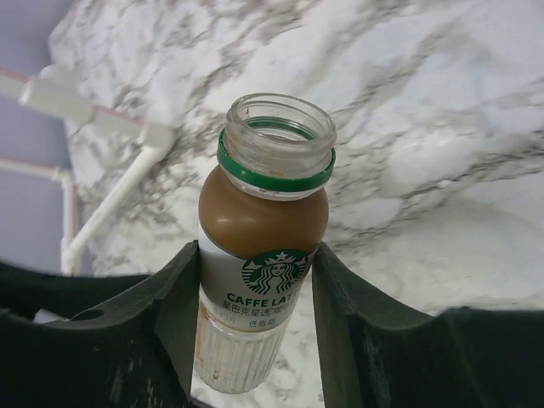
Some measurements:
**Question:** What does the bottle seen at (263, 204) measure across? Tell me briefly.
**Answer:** Side to side, the width of the bottle seen at (263, 204) is about 4.4 cm.

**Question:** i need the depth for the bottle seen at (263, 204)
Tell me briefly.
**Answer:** In this image, the depth of the bottle seen at (263, 204) is roughly 10.9 cm.

